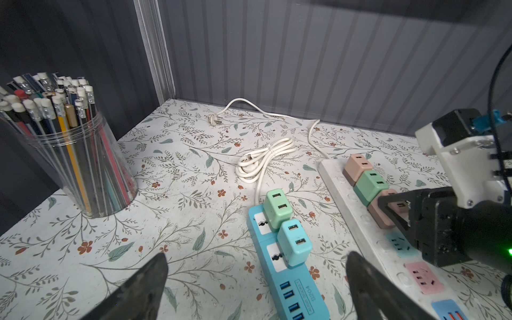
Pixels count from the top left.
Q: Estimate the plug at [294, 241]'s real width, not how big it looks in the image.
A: 3.7cm
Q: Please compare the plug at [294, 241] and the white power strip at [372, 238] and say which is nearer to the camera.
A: the plug
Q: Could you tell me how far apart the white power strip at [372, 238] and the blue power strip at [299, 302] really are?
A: 14.9cm
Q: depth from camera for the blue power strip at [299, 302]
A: 20.7cm
